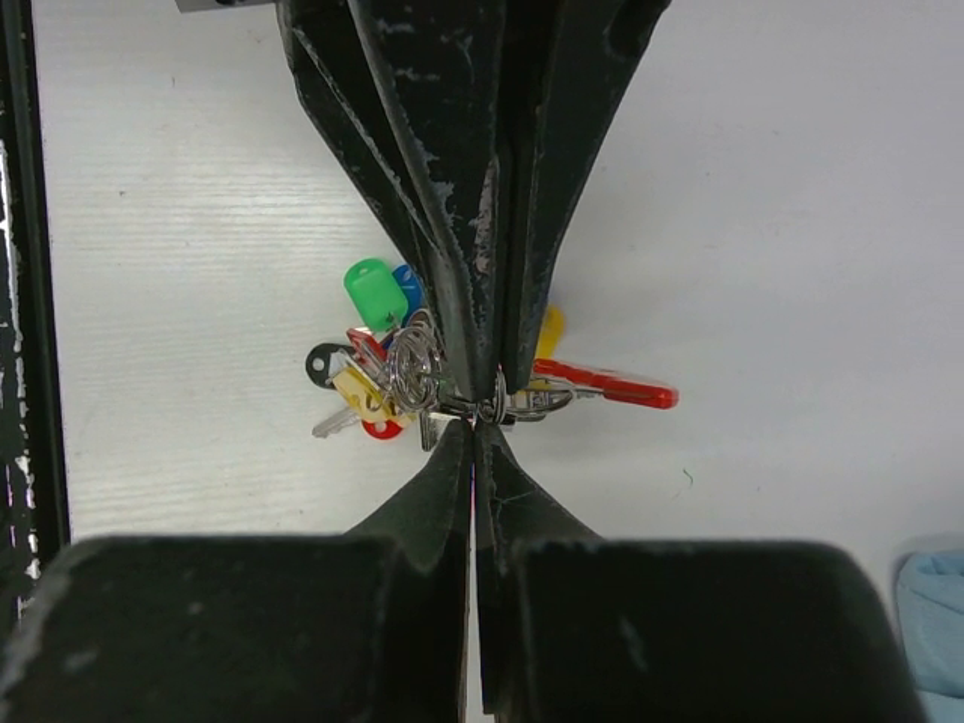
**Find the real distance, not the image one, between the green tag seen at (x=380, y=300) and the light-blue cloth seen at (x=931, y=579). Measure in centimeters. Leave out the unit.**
31.4

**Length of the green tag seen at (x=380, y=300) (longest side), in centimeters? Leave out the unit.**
3.3

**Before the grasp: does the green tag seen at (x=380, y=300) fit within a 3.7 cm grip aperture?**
Yep

